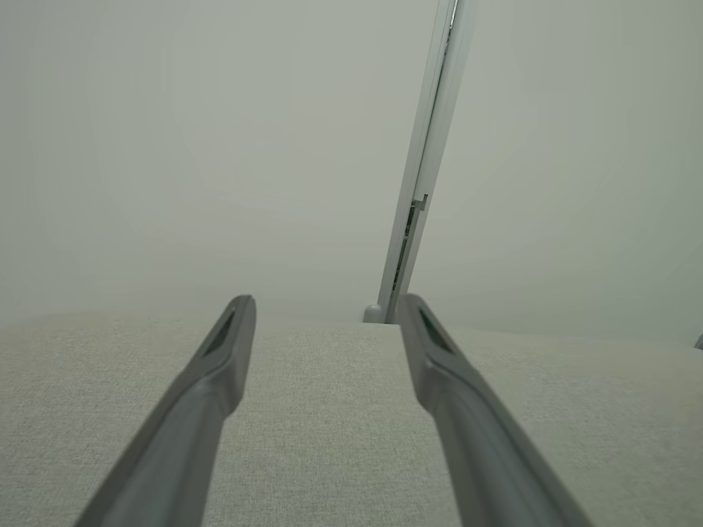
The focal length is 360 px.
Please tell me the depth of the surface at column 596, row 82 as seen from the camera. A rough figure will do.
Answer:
74 cm
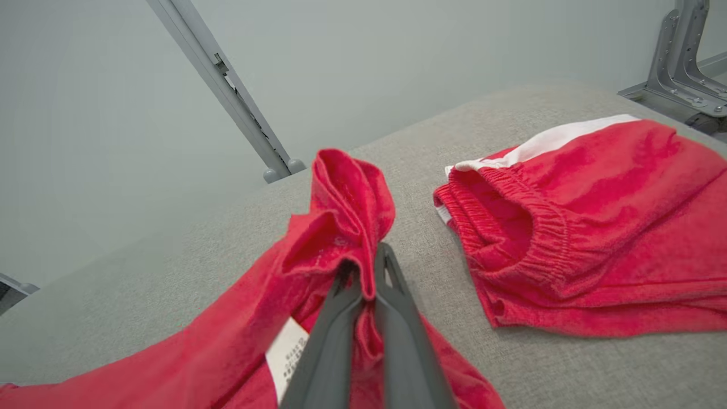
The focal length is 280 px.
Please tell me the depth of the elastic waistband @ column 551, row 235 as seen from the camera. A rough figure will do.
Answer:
13 cm
